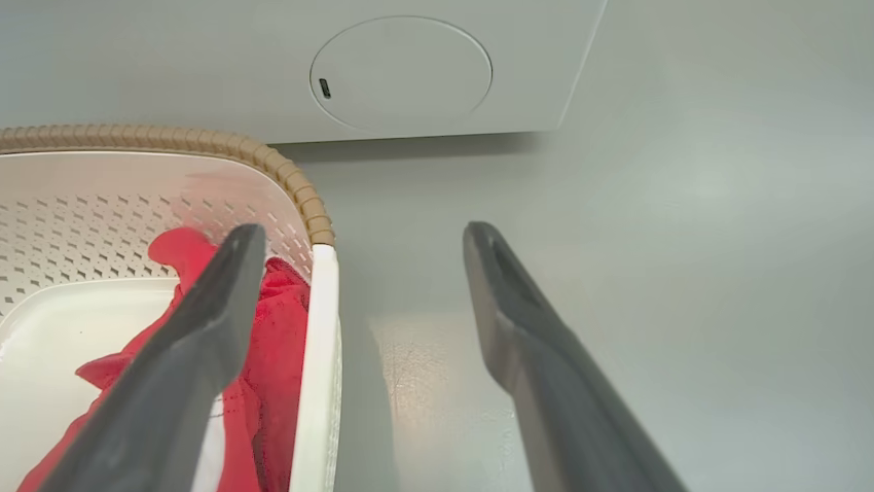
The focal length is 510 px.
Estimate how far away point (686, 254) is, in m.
0.336
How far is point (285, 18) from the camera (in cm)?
28.4
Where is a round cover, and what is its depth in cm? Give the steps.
Location: (402, 74)
Edges: (310, 79), (491, 63)
Size in pixels = √((491 - 310)² + (79 - 63)²) = 182 px
Actual size ≈ 11.4 cm
Depth = focal length × actual size / size in pixels = 510 × 11.4 / 182 = 31.9 cm
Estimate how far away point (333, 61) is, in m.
0.312
